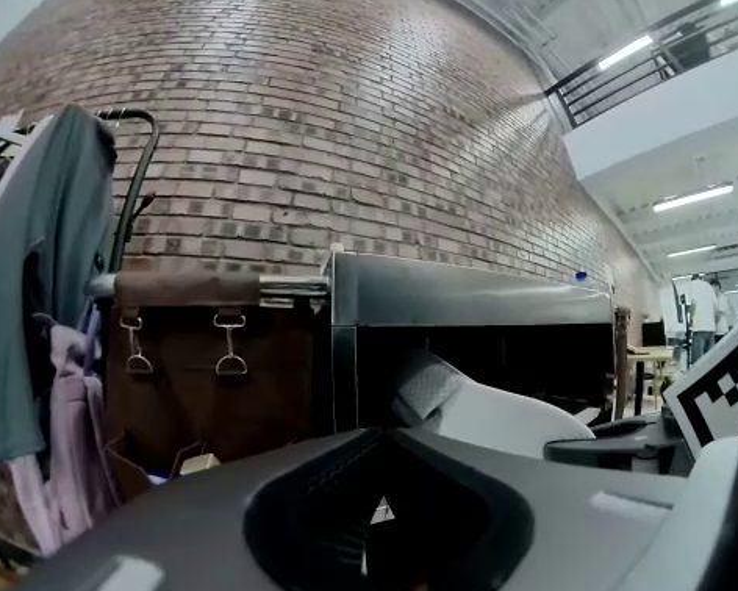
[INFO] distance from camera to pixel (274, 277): 9.1 inches.
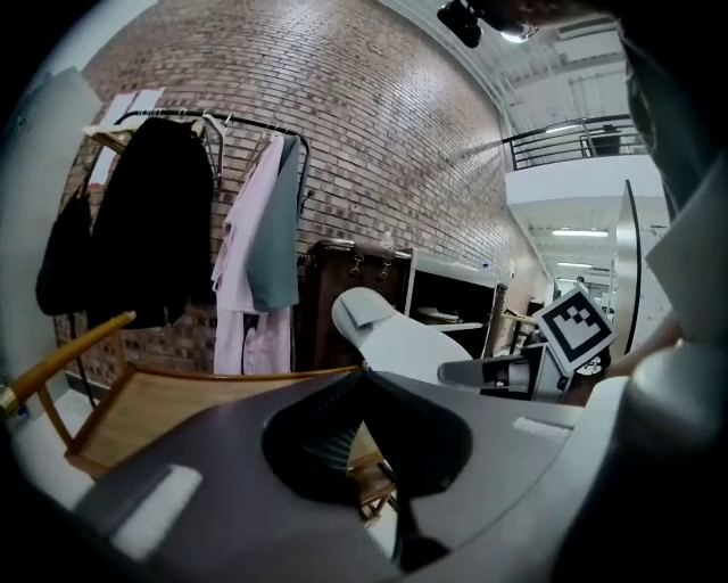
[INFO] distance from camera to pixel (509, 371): 5.0 inches.
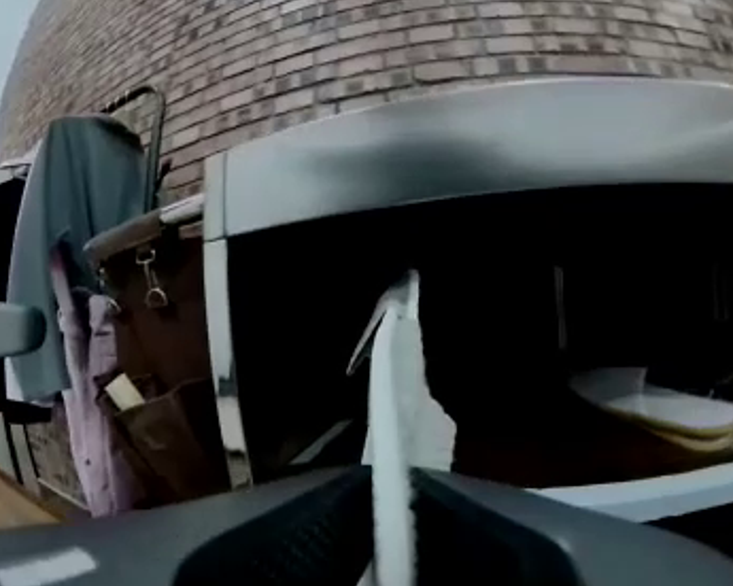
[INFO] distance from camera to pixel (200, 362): 12.3 inches.
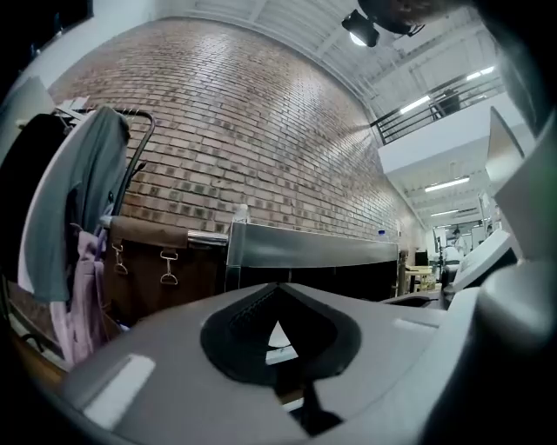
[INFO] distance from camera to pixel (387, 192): 78.0 inches.
